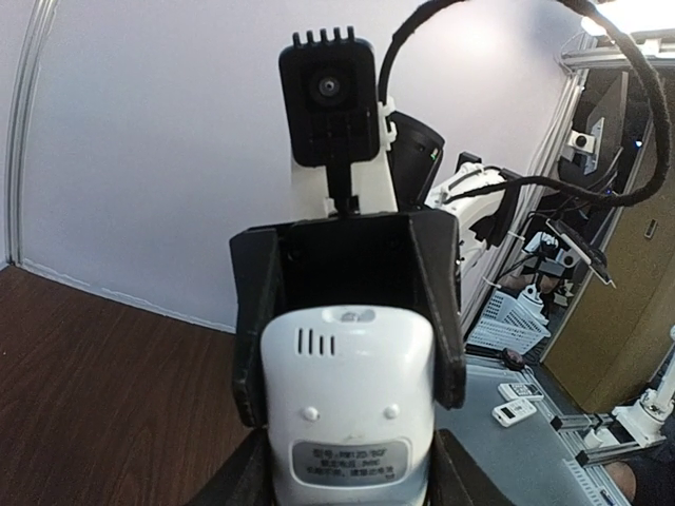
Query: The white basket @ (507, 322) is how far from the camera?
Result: 37 inches
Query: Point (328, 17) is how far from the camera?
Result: 20 inches
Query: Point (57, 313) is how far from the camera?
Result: 18 inches
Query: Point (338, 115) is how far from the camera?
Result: 5 inches
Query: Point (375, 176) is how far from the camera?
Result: 6 inches
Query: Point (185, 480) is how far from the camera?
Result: 13 inches
